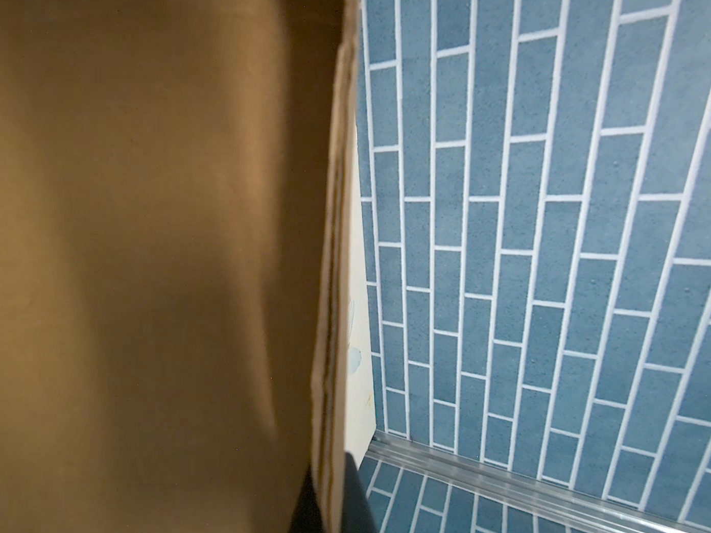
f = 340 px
**Now find how far the spot at [418, 530] is from the spot at [516, 454].
A. 18.9 cm
B. 12.0 cm**
A

**Between the spot at [522, 492] and the spot at [695, 263], what's the distance?
A. 38.6 cm
B. 127.6 cm
C. 57.5 cm
D. 85.6 cm**
A

**For the spot at [418, 530] and the spot at [695, 263], whose distance to the camera is larger?
A. the spot at [695, 263]
B. the spot at [418, 530]**
B

